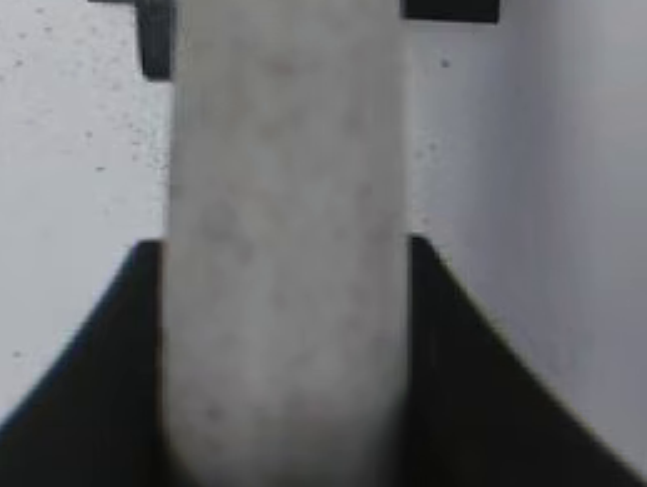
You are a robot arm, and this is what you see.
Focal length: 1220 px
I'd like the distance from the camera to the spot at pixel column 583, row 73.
The camera is separated from the spot at pixel column 583, row 73 by 23.4 centimeters.
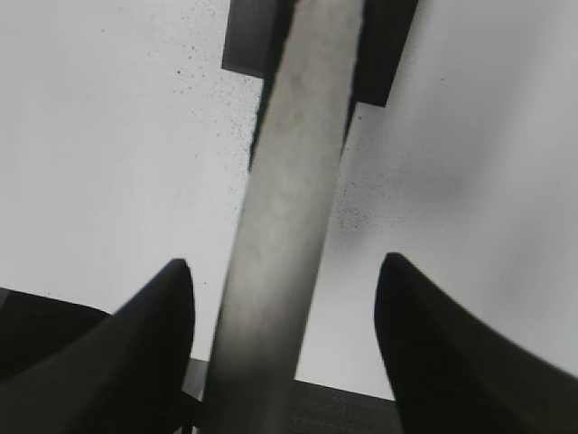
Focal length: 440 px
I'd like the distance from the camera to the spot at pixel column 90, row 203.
The camera is separated from the spot at pixel column 90, row 203 by 24.1 centimeters.
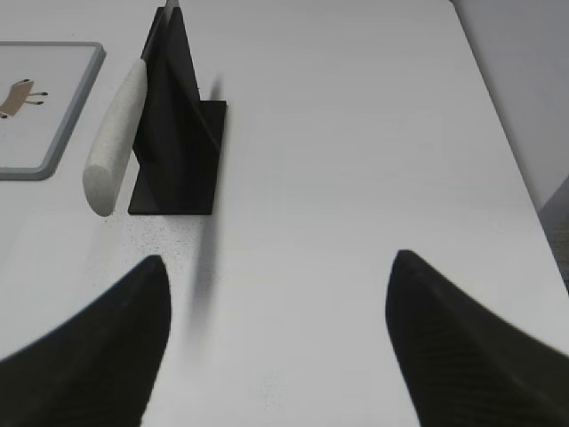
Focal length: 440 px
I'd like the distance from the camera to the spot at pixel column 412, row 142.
The camera is separated from the spot at pixel column 412, row 142 by 46.6 centimeters.
